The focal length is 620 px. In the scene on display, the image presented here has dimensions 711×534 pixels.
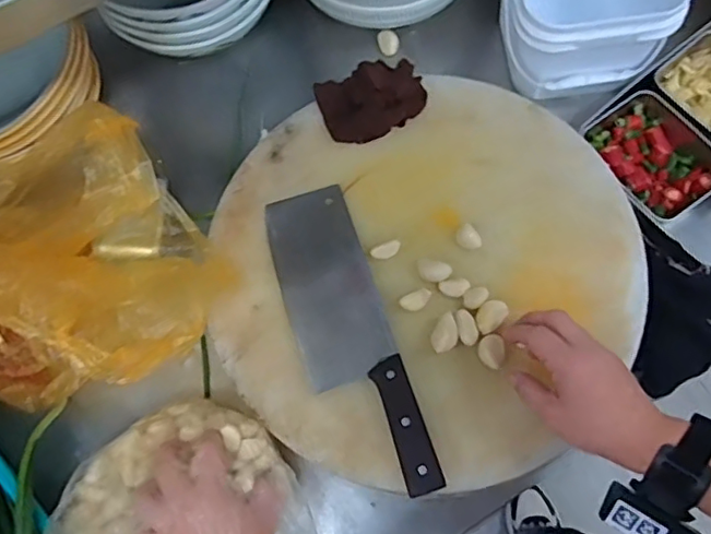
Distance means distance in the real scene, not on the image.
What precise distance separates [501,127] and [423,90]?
0.304 ft

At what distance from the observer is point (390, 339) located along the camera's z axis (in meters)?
0.574

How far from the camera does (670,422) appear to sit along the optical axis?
1.464ft

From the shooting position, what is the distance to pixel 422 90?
0.653 m

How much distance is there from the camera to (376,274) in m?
0.593

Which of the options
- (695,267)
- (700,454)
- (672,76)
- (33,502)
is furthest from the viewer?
(672,76)

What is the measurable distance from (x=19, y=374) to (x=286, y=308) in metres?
0.287

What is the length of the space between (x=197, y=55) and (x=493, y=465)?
1.870 ft

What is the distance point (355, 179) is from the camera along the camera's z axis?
0.628 metres

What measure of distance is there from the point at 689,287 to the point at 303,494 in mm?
426

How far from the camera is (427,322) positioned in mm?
571

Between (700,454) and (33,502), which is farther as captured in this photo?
(33,502)

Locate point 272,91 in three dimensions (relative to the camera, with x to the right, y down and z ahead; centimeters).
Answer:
(-11.5, -24.4, 85.5)

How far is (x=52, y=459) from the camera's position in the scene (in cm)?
64.8

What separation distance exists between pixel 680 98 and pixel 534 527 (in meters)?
0.929

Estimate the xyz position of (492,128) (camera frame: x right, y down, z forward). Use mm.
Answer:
(142, -145, 639)

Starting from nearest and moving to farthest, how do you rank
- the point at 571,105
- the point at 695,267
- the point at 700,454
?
the point at 700,454, the point at 695,267, the point at 571,105

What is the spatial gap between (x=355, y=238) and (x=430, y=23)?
0.476 metres

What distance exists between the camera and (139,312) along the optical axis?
433mm

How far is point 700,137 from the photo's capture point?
66.1 centimetres

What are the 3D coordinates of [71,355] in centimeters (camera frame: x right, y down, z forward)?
(-22.7, 7.1, 49.6)

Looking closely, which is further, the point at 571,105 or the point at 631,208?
the point at 571,105

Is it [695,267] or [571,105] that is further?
[571,105]
